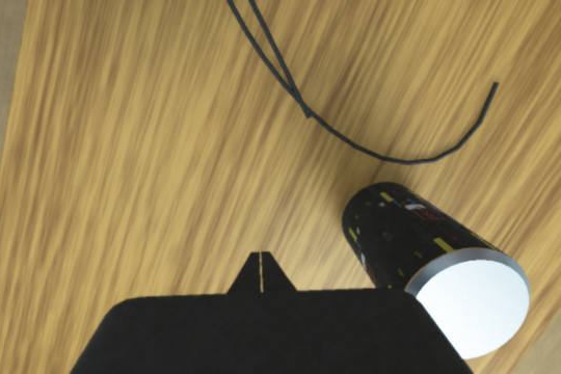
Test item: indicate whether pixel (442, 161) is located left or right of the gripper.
right
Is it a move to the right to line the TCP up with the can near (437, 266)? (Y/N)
Y
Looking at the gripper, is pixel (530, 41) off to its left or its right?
right
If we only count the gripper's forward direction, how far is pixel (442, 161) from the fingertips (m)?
approx. 0.098 meters
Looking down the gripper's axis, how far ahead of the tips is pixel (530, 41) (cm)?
approx. 10.0 centimeters
